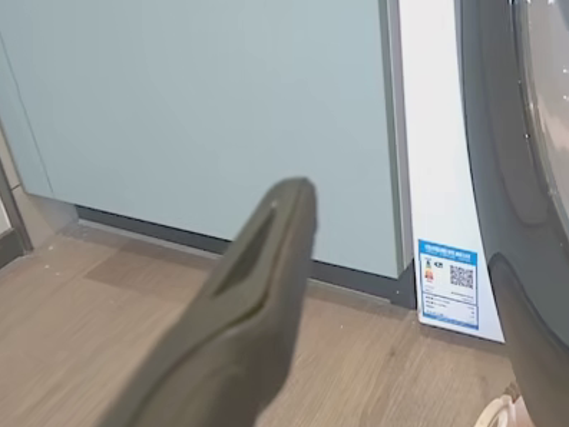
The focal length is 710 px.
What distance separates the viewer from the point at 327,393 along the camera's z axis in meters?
0.814

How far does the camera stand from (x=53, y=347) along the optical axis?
0.973m

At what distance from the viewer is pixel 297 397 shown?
82.0 centimetres

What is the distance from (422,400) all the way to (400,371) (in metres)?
0.049

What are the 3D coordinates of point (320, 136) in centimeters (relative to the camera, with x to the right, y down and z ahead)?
(3.6, -7.9, 74.7)

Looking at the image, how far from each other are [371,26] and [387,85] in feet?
0.197

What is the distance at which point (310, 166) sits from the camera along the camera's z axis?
0.781 meters

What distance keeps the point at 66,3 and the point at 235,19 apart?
23.0 centimetres

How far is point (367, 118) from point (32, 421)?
0.491m

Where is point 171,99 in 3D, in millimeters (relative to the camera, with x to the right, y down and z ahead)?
(-123, -128, 838)

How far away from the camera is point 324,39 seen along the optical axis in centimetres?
67.1

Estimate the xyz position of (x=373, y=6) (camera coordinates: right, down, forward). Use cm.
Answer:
(7.5, -18.4, 61.9)

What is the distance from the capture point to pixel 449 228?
0.717m

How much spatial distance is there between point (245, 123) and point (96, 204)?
32.1 centimetres

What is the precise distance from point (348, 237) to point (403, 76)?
22.9cm

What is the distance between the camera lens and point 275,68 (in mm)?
726

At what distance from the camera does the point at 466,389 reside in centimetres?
76.8

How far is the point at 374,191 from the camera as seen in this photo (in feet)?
2.455
